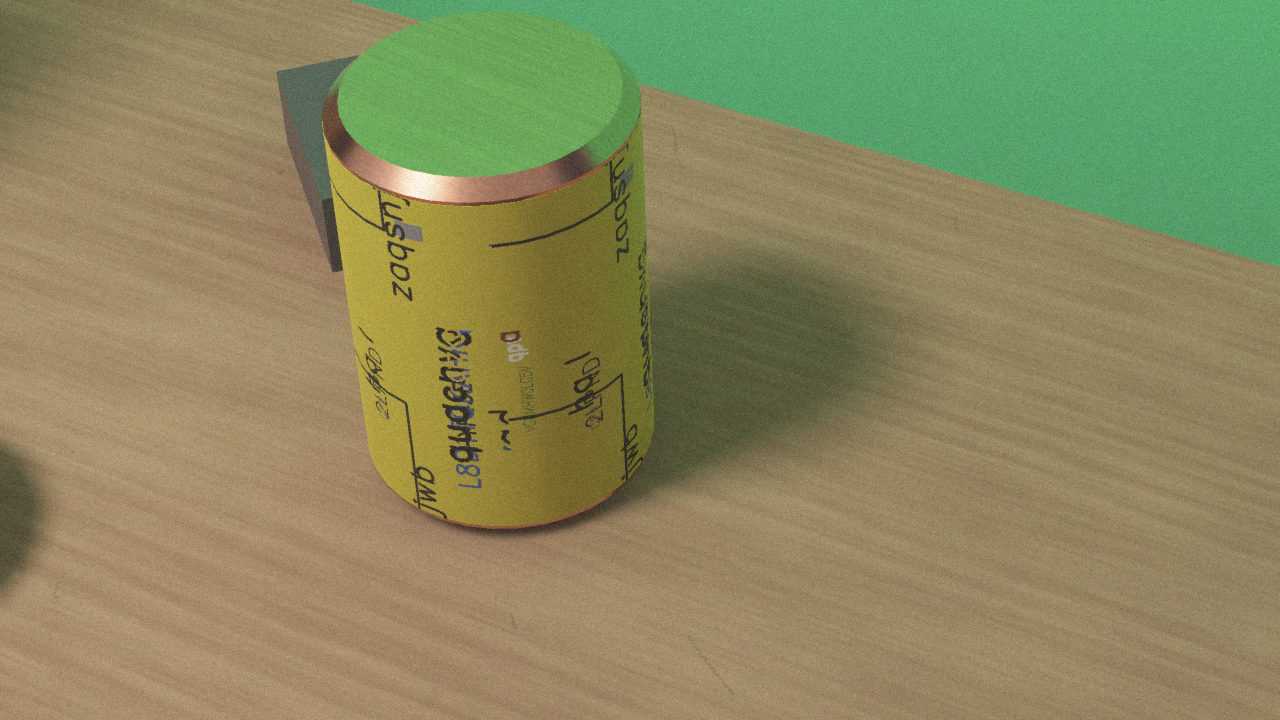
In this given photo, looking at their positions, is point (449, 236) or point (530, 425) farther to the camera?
point (530, 425)

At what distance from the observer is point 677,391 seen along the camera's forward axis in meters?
0.666

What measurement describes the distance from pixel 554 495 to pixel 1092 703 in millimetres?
139

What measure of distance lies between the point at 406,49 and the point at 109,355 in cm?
14.5

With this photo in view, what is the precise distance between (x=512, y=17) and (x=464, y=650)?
15.2 cm

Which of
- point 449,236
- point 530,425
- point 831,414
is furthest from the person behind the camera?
point 831,414

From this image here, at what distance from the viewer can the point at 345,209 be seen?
58.1 cm

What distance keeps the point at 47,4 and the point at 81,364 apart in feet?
0.598

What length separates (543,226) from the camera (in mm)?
565

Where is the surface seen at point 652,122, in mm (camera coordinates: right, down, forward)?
(4, -71, 757)

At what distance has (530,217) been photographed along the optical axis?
0.562 meters

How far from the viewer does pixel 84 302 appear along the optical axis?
2.304ft

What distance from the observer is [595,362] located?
1.969 feet

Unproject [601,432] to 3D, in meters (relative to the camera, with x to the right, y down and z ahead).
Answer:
(-0.009, 0.018, 0.616)

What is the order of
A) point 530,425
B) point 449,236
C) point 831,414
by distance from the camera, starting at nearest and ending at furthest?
point 449,236 < point 530,425 < point 831,414

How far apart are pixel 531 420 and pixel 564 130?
0.074 metres

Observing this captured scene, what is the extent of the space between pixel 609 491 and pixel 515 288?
0.077 metres

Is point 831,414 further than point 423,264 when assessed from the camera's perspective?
Yes

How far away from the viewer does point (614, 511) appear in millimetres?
633

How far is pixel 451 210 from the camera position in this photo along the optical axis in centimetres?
55.9

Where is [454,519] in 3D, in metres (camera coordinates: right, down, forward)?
(-0.046, 0.040, 0.625)

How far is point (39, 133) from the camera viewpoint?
76.3 cm
